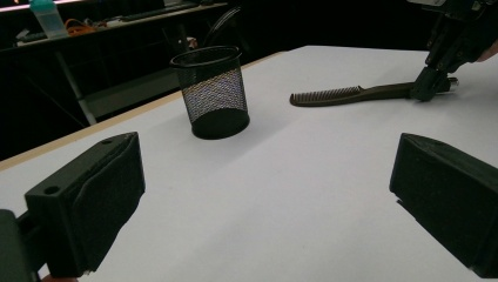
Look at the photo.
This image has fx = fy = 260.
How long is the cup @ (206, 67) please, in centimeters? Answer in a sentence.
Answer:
Measured end to end, the cup @ (206, 67) is approximately 12.3 cm.
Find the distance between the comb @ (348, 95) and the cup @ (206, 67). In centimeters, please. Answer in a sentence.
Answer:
distance from the comb @ (348, 95) to the cup @ (206, 67) is roughly 21.0 cm
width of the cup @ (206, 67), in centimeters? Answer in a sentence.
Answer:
The cup @ (206, 67) has a width of 7.6 cm.
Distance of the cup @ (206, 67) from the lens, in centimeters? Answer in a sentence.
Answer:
The range from the camera to the cup @ (206, 67) is 28.6 cm.
